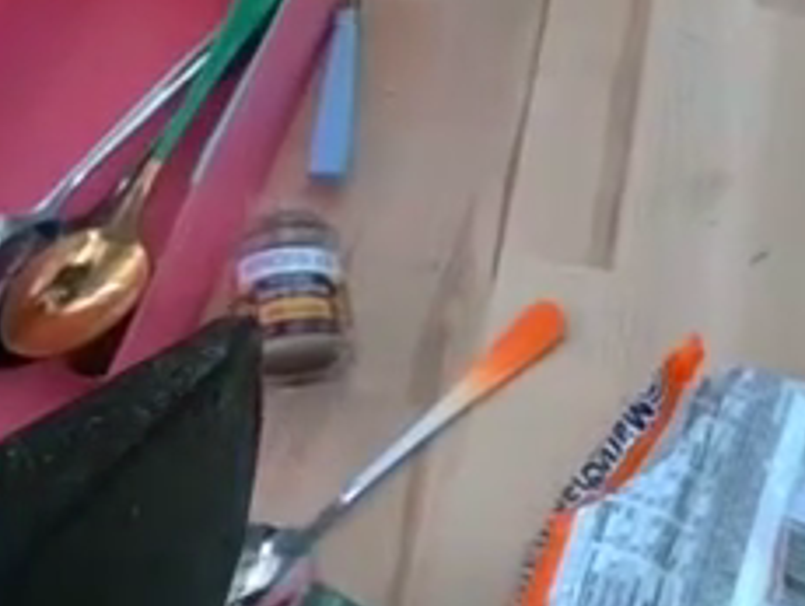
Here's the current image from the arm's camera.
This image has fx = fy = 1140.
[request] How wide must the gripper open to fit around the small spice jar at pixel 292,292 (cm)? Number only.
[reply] 4.0
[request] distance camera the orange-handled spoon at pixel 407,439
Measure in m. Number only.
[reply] 0.395
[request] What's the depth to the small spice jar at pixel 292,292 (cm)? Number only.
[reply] 38.1
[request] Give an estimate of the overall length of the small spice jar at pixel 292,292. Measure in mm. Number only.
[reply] 58
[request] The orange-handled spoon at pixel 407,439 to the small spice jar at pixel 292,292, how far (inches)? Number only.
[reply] 2.6
